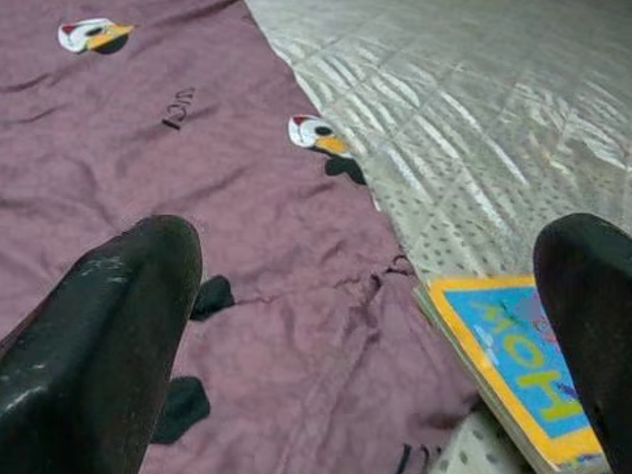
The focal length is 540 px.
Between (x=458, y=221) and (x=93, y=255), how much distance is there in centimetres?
48.6

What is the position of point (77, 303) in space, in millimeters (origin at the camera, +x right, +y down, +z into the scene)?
(-29, 8, 67)

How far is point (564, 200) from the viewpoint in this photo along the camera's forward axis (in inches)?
23.22

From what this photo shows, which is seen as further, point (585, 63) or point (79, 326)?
point (585, 63)

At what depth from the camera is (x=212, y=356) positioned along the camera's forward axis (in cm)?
33.8

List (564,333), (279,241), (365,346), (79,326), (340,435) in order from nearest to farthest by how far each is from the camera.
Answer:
(79,326)
(564,333)
(340,435)
(365,346)
(279,241)

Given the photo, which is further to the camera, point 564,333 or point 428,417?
point 428,417

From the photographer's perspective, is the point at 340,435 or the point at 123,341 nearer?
the point at 123,341

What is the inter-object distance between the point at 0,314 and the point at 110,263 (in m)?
0.321

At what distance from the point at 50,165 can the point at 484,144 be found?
19.20 inches

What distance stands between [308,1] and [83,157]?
0.615 meters

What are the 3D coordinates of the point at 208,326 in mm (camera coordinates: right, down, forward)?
(-71, 59, 354)

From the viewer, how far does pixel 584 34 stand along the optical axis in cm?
110.3

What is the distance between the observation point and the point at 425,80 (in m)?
0.771

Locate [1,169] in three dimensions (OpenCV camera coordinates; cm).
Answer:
(-26.2, -5.7, 44.6)

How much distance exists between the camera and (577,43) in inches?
41.15

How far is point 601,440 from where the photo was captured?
80 millimetres

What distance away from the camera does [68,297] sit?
68 millimetres

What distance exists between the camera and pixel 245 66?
0.653 metres

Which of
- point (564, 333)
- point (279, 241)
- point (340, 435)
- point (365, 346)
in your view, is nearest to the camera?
point (564, 333)

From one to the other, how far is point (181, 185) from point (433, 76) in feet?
1.579

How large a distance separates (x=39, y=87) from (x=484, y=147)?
513 millimetres

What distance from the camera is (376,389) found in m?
0.303
